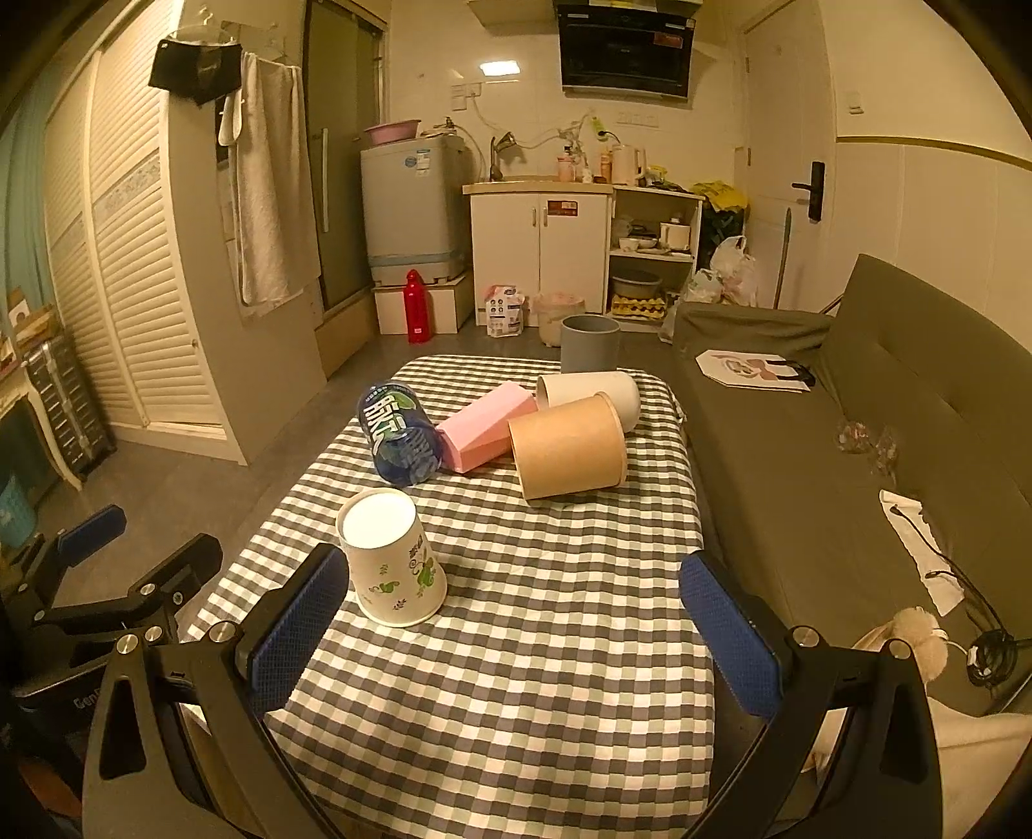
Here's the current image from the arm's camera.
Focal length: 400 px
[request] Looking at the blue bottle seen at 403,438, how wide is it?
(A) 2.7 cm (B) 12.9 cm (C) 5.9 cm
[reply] (C)
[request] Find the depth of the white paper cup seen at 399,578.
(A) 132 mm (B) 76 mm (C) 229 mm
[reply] (C)
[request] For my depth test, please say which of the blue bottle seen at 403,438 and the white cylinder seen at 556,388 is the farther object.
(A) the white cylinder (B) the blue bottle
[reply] (A)
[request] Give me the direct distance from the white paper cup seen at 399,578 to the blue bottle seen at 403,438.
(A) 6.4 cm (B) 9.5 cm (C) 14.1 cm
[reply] (C)
